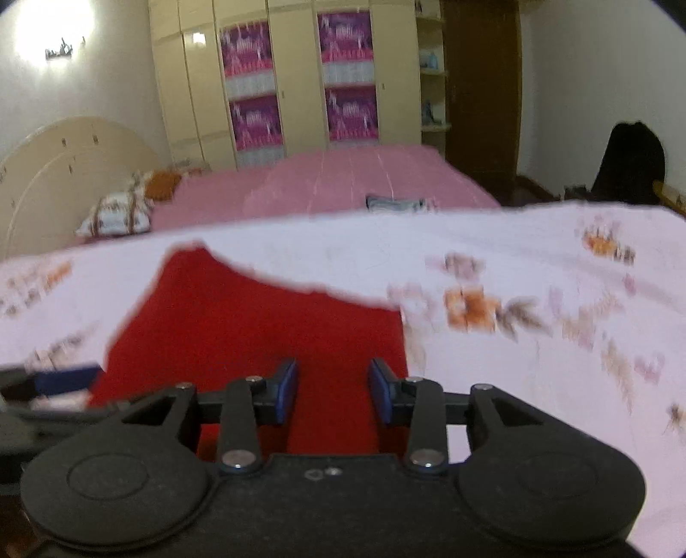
distance camera to the point at (561, 108): 1.95 m
Distance (the point at (561, 108), the point at (542, 208)): 2.76 m
closer to camera (the point at (115, 61) vs the point at (200, 43)): the point at (115, 61)
foreground pick, the point at (68, 298) vs the point at (542, 208): the point at (68, 298)
the point at (316, 25) compared to the point at (270, 133), nearer: the point at (316, 25)
